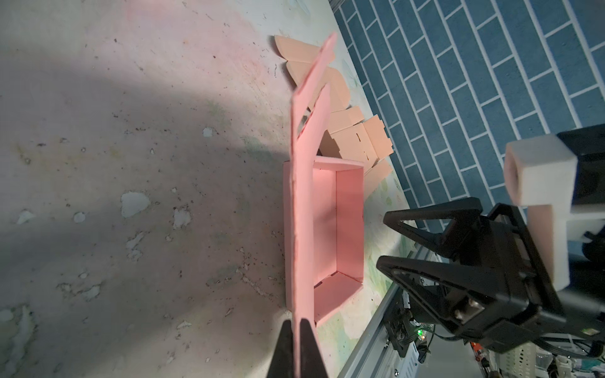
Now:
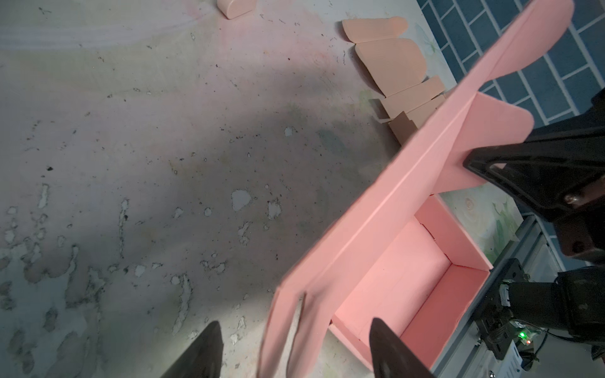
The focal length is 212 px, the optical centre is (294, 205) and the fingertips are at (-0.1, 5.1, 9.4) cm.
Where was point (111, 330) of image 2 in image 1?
out of view
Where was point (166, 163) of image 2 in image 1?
[12, 147]
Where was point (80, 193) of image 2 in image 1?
out of view
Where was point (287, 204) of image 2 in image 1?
[200, 212]
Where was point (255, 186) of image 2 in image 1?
[157, 188]
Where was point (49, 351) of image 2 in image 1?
out of view
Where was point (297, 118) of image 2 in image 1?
[219, 120]
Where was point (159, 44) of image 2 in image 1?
out of view
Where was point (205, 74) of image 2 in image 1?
[96, 46]
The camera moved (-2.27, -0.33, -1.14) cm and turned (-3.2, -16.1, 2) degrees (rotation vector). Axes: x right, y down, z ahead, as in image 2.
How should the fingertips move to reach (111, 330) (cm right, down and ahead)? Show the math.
Same point in image 1: out of view, so can't triangulate
Estimated depth ≈ 14.5 cm
Right of the camera ≈ -12.6 cm
Down from the camera ≈ 7.9 cm
From the fingertips = (right, down, depth) - fingertips = (-12.6, 7.9, 14.5) - (-0.1, 5.1, 9.4) = (-12.5, 2.8, 5.1) cm
Would closing now pinch that exact spot? no
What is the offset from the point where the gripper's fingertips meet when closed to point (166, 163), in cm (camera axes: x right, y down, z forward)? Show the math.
Same point in image 1: (12, 147)
Lens distortion: small
Without the rotation = (12, 147) rotated by (3.2, 16.1, -2) degrees = (131, 157)
Disparity in x = 131 - 166 = -35 px
Pixels from centre = 131 - 294 = -163 px
Depth = (focal length · move right - pixels from centre · move ahead) / disparity = (212 · (-2.27) - (-163) · (-1.14)) / (-35) = (-481.24 - 185.82) / (-35) = -667.06 / (-35) = 19.1 cm
Right of the camera ≈ -11.5 cm
Down from the camera ≈ -3.6 cm
From the fingertips = (right, down, depth) - fingertips = (-11.5, -3.6, 19.1) - (-0.1, 5.1, 9.4) = (-11.4, -8.7, 9.7) cm
Would closing now pinch that exact spot? no
